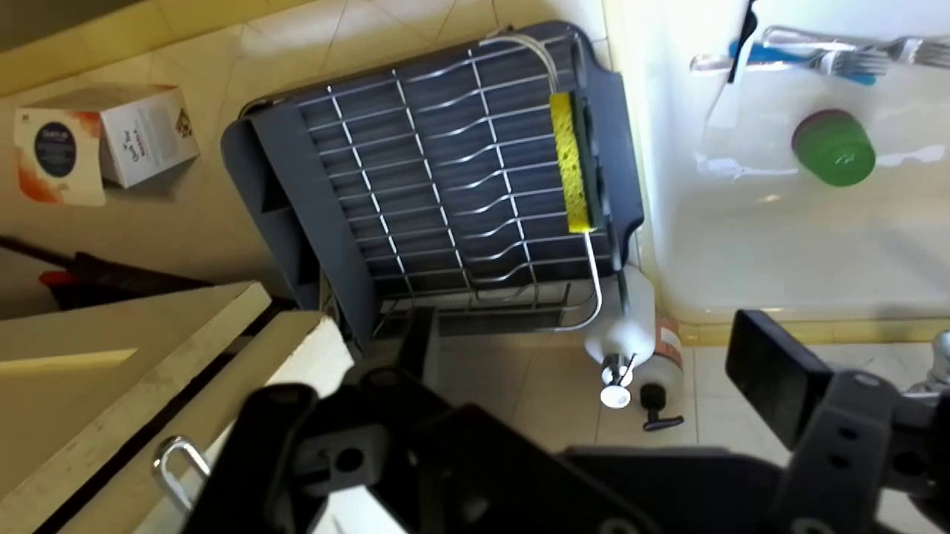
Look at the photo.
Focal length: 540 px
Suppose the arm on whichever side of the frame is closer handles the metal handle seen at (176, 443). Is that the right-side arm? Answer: no
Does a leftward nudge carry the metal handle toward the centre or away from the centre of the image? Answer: away from the centre
